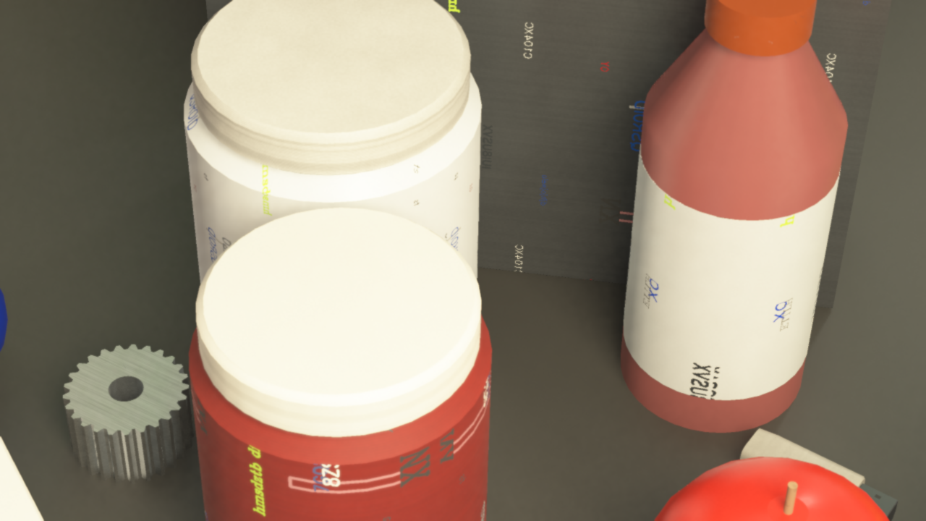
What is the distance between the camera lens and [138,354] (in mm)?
630

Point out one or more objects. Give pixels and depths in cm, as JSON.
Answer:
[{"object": "jar", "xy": [341, 374], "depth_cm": 50.5}]

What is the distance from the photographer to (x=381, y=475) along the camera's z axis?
51.5 cm

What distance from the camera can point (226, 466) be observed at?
0.528m

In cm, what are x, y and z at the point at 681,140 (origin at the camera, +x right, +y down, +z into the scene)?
(6.2, -3.4, 57.5)

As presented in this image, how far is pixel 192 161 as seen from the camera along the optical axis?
0.586 meters

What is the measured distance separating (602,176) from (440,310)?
0.150 meters

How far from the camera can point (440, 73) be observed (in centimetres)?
57.2

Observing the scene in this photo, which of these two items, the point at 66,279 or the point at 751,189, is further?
the point at 66,279

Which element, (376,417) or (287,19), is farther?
(287,19)

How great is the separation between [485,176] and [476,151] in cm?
7.4

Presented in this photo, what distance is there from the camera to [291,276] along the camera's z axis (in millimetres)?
531

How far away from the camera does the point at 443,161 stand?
573 mm

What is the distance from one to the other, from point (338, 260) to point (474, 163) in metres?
0.073

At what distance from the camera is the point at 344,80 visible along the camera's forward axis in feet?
1.865

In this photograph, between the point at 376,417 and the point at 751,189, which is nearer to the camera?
the point at 376,417

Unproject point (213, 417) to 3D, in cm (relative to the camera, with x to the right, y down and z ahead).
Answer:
(-6.4, 4.0, 52.1)

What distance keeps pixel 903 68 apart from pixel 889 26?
0.089ft
